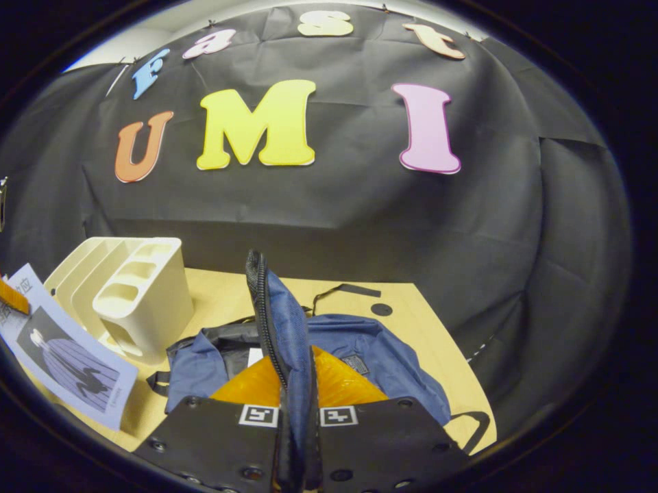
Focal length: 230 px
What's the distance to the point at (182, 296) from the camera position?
That's 371mm.
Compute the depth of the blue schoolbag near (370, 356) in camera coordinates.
Depth: 298mm.
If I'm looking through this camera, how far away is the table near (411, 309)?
Depth: 523mm.
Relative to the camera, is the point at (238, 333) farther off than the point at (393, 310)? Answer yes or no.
no
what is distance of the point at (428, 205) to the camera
Looks like 528mm.
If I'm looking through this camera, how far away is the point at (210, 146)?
Roughly 530mm from the viewpoint.
